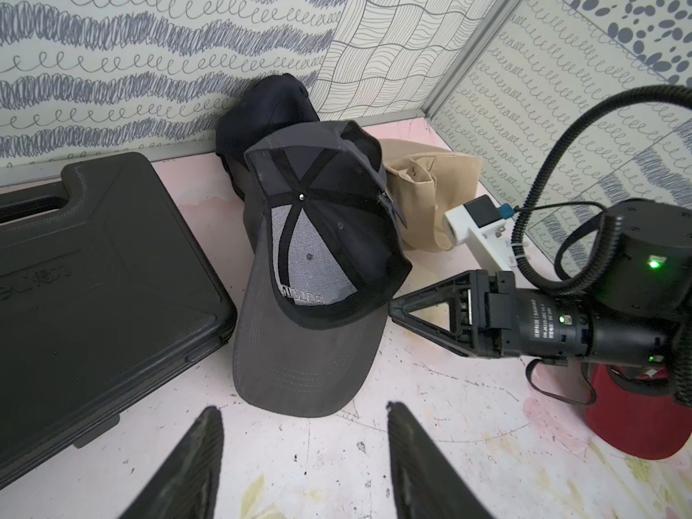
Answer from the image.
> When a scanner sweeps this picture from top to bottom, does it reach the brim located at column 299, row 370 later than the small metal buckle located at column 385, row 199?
yes
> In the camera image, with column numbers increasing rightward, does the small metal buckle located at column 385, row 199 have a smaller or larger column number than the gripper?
larger
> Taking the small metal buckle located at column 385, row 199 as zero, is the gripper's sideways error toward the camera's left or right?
left
